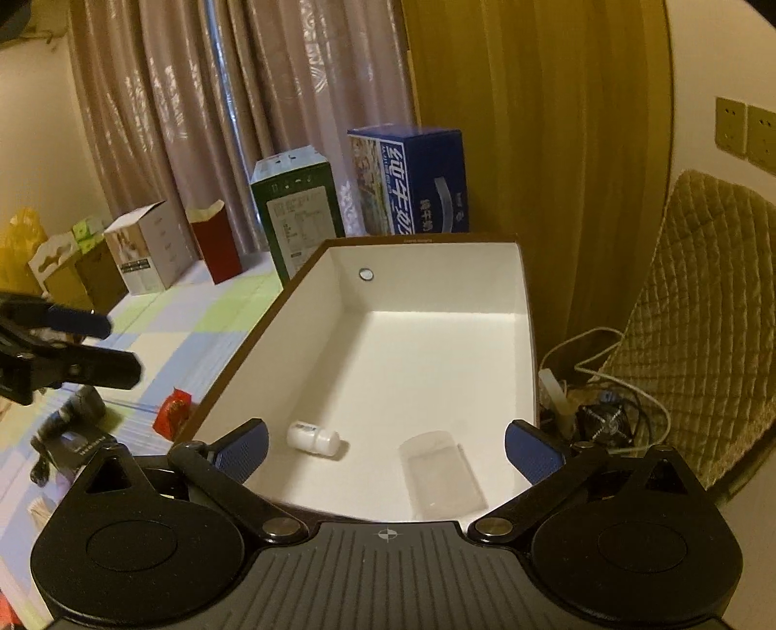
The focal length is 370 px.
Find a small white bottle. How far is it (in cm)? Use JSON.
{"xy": [313, 437], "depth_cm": 32.9}
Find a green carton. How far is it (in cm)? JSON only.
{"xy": [296, 213], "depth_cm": 52.4}
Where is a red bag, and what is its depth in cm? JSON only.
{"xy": [213, 242], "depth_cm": 63.5}
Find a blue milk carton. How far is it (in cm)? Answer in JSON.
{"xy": [412, 179], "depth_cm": 44.9}
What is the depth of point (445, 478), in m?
0.291
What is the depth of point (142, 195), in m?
1.563
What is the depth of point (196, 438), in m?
0.245
